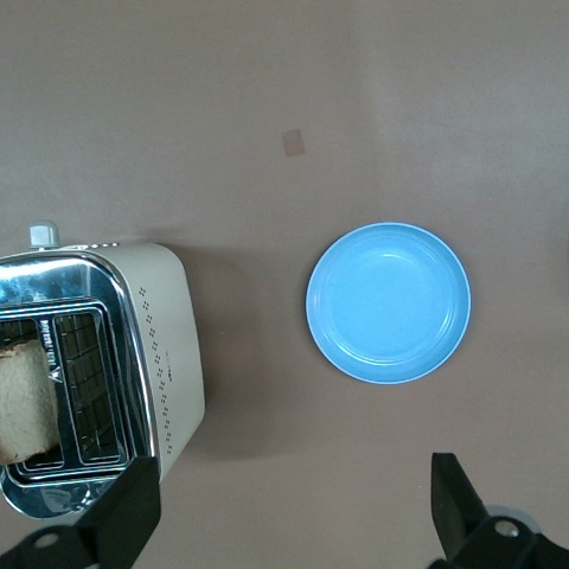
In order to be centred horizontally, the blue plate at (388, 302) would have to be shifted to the left.
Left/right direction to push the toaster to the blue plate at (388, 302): right.
